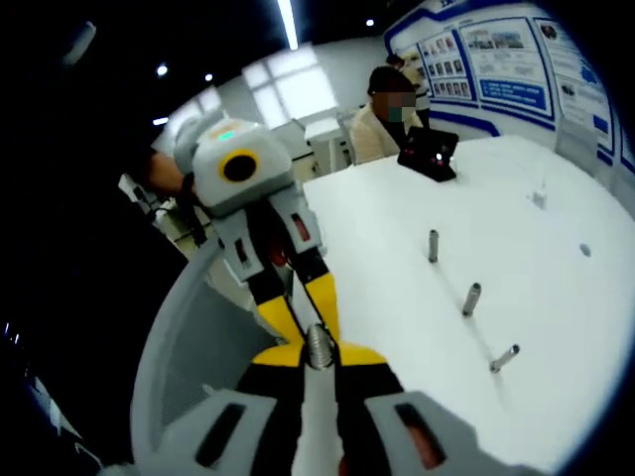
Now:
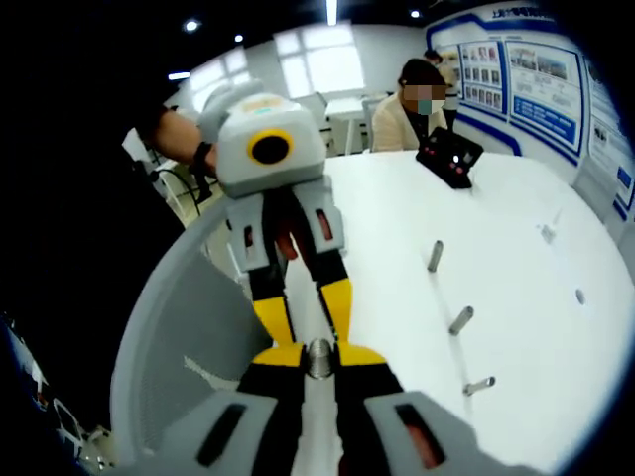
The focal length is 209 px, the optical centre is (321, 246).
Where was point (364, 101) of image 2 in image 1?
[339, 119]
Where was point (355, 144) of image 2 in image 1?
[339, 162]
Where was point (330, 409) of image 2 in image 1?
hidden
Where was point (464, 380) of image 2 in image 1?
[489, 357]
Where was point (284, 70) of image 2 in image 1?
[257, 103]
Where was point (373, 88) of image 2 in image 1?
[345, 105]
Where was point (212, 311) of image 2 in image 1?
[225, 339]
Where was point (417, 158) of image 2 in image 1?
[398, 161]
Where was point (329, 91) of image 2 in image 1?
[305, 116]
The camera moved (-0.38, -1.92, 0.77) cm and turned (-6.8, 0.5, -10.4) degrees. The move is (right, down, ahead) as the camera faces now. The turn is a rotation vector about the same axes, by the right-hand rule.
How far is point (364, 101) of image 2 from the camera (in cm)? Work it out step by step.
Match in image 1: (339, 119)
Lens distortion: too large to triangulate
Estimated depth ~ 104.2 cm
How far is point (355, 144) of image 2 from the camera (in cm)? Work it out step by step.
Match in image 1: (339, 162)
Lens distortion: too large to triangulate
Estimated depth ~ 203.0 cm
